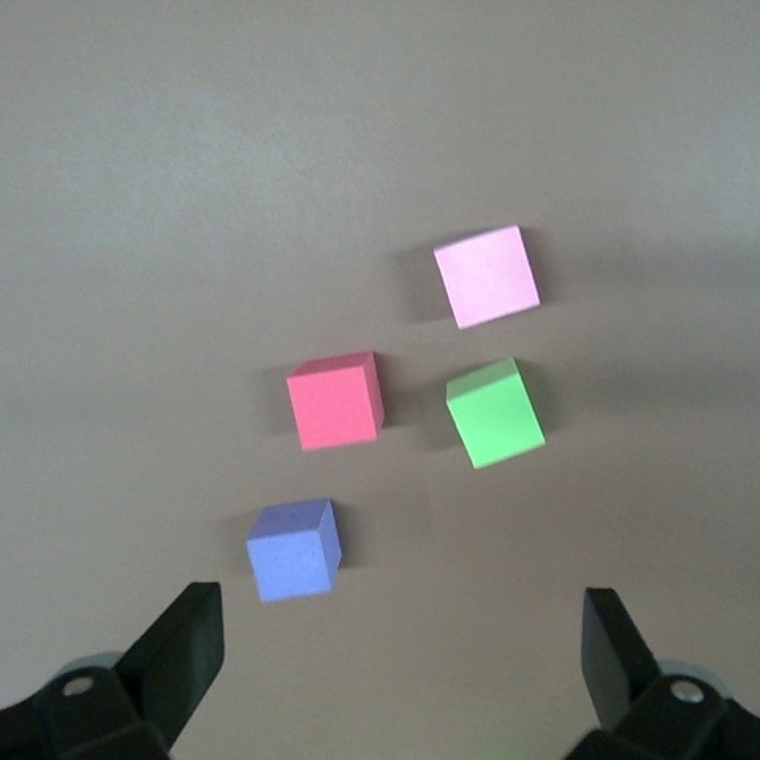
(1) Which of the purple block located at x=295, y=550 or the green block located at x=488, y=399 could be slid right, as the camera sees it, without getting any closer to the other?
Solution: the green block
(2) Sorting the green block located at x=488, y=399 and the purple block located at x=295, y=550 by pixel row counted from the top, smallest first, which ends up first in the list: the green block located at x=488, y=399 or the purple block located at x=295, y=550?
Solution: the green block
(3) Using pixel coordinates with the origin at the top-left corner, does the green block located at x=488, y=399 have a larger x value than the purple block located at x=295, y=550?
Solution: yes
